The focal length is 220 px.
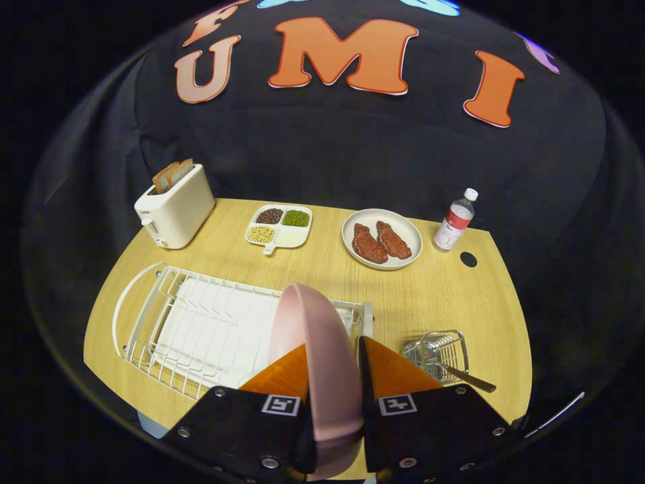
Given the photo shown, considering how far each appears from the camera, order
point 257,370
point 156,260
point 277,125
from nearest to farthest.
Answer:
point 257,370, point 156,260, point 277,125

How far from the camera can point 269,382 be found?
0.079 meters

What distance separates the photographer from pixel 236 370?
10.87 inches

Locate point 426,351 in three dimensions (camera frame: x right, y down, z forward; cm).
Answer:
(16.7, 20.5, 28.7)

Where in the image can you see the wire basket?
[438,351]

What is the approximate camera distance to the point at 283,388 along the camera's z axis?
2.93 inches

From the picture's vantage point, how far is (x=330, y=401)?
0.065 meters

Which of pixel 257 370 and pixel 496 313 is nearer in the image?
pixel 257 370

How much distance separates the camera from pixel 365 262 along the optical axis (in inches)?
16.95

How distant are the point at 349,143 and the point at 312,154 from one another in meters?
0.106

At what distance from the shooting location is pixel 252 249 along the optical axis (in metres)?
0.469

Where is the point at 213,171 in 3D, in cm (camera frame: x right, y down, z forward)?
(-38.3, -28.3, 66.9)

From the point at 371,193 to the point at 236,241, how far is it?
39.7cm

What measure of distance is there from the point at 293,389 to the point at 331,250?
40.7 centimetres

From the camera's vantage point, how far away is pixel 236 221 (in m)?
0.537

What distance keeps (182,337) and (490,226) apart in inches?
35.49

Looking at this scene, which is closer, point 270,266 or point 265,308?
point 265,308

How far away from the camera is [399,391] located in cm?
6.7
